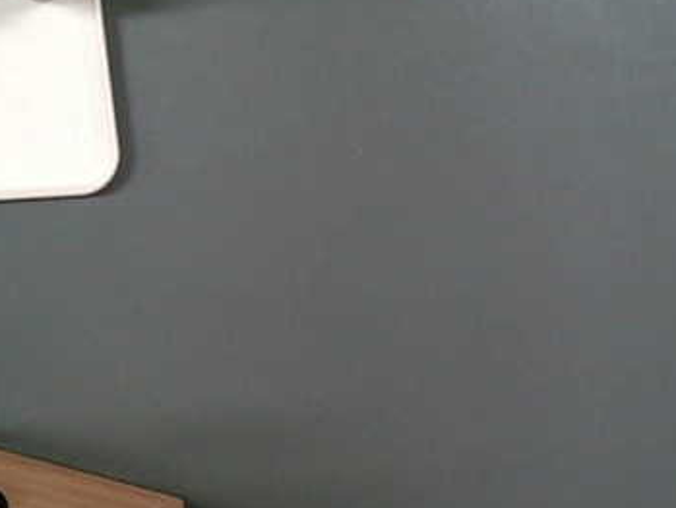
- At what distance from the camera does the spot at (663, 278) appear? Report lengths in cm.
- Approximately 59.0 centimetres.
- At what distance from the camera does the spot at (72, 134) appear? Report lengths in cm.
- Approximately 63.3 centimetres.
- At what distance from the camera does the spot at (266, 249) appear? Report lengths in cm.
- Approximately 62.7 centimetres.
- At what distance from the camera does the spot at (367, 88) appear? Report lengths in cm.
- Approximately 60.1 centimetres.
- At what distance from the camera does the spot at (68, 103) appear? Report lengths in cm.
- Approximately 63.0 centimetres.
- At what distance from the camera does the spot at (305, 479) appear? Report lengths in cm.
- Approximately 64.8 centimetres.
